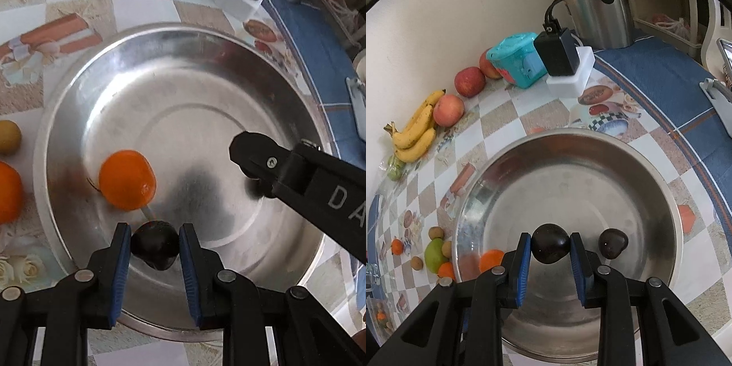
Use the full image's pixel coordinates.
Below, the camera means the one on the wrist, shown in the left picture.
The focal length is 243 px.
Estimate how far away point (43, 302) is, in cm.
6.5
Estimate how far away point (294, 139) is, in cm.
19.9
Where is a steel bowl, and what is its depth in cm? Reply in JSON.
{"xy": [53, 110], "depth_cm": 13.3}
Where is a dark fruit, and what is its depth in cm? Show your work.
Pixel: (155, 249)
Endpoints: (143, 262), (170, 224)
Span in the image = sqrt((170 - 143)^2 + (262 - 224)^2) = 47 px
Actual span ≈ 2.4 cm
Depth = focal length * actual span / span in the image = 243 * 2.4 / 47 = 12.4 cm
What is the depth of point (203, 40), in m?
0.182
